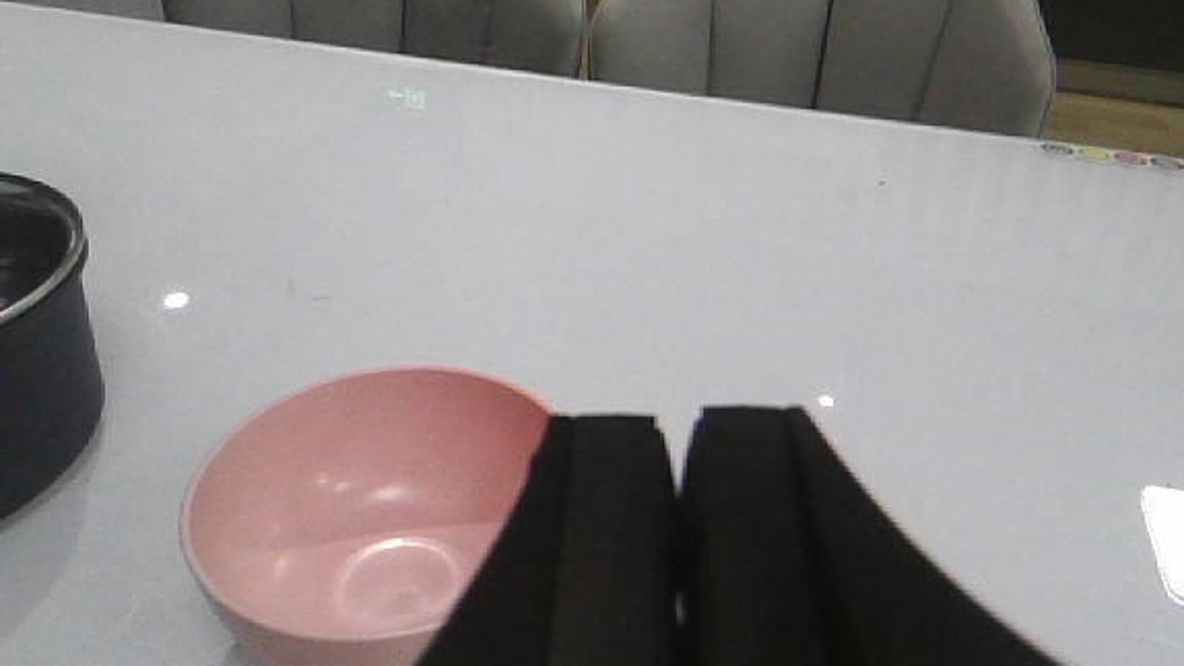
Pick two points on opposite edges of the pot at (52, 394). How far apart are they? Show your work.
Physical size ≈ 13.5 cm
Opposite edges: (51, 188), (51, 483)
Size in pixels = 483 − 188 = 295 px
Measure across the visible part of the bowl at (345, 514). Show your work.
Physical size ≈ 12.9 cm
Opposite edges: (252, 654), (436, 368)
Size in pixels = √((436 − 252)² + (654 − 368)²) = 340 px
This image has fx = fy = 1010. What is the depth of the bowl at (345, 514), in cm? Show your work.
Distance from the camera = focal length × physical size / size in pixels = 1010 × 12.9 / 340 = 38.3 cm
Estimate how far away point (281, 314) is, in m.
0.551
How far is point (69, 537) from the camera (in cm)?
40.2
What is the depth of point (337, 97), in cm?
83.8
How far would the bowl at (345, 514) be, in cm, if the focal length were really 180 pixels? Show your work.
Distance from the camera = focal length × physical size / size in pixels = 180 × 12.9 / 340 = 6.8 cm
